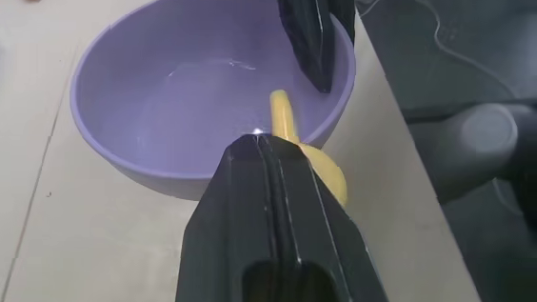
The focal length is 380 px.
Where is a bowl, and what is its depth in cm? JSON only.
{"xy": [204, 69], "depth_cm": 24.0}
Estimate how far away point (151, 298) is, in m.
0.264
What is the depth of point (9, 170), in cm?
34.5
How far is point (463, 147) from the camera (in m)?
0.450
